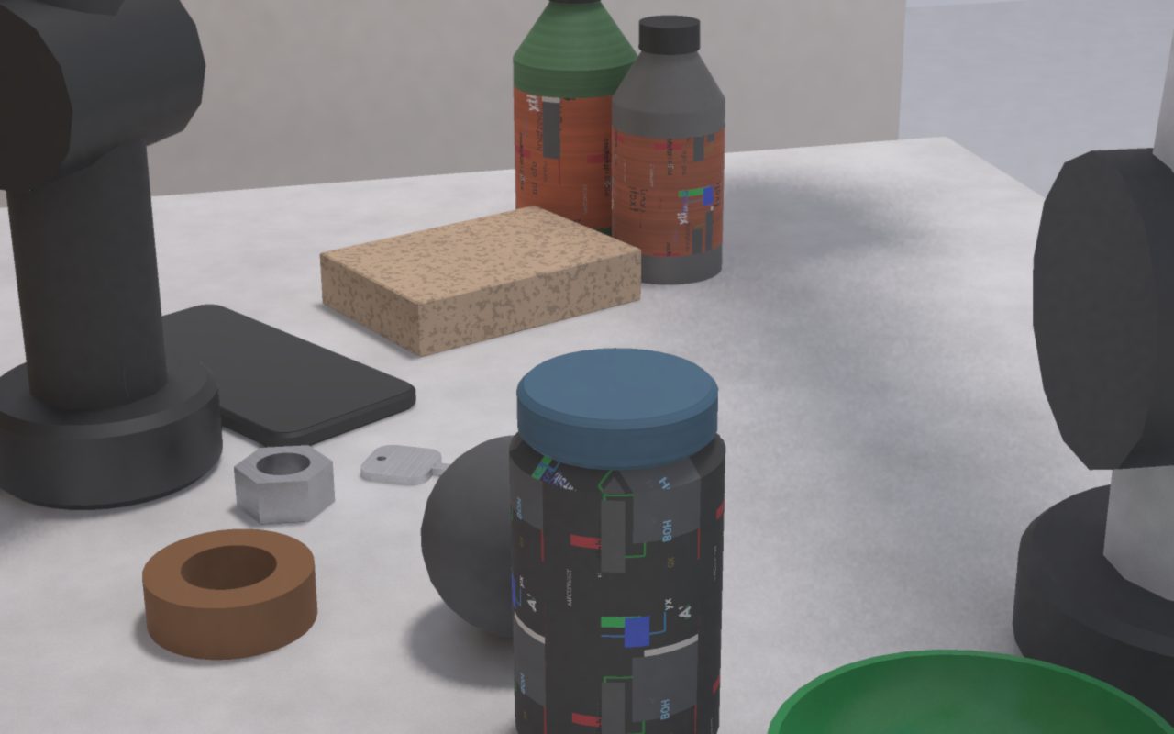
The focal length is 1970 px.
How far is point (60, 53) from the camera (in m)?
0.677
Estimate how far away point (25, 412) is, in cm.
74.3
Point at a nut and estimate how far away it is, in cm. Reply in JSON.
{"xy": [284, 484], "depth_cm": 72.7}
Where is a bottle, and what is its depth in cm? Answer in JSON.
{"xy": [670, 155], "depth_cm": 95.1}
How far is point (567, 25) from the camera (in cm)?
98.5
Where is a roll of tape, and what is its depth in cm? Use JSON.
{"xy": [230, 613], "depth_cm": 63.5}
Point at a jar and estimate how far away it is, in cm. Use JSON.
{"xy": [617, 545], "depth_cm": 53.9}
